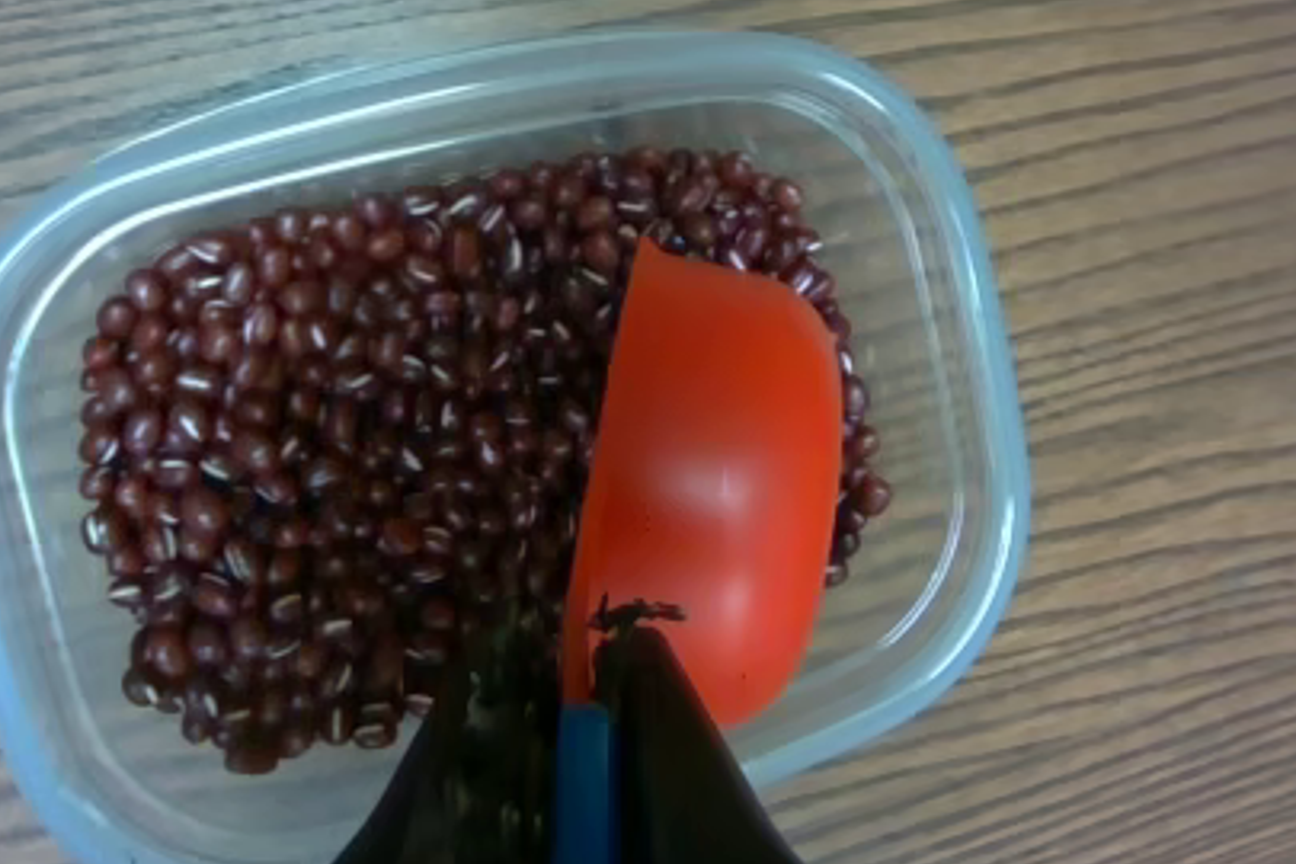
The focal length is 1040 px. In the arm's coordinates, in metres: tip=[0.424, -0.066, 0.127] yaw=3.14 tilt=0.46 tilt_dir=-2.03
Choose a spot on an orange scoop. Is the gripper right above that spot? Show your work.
Orange scoop: pixel (718, 446)
Spot straight below the gripper: (491, 488)
Error right in the picture ~ 0.020 m
Error up in the picture ~ 0.017 m
Picture right, in the arm's axes = (cos(yaw), sin(yaw)) = (cos(3.14), sin(3.14)) = (-1.000, 0.002)
Picture up, in the arm's axes = (-sin(yaw), cos(yaw)) = (-0.002, -1.000)
Move = error right * picture right + error up * picture up = 0.020 * (-1.000, 0.002) + 0.017 * (-0.002, -1.000) = (-0.020, -0.017) m
Goal = tip + move = (0.424, -0.066) + (-0.020, -0.017) = (0.404, -0.083) m
Distance to move = sqrt((-0.020)**2 + (-0.017)**2) = 0.026 m
Lined up (within 0.02 m)? 0.026 >= 0.02, so no
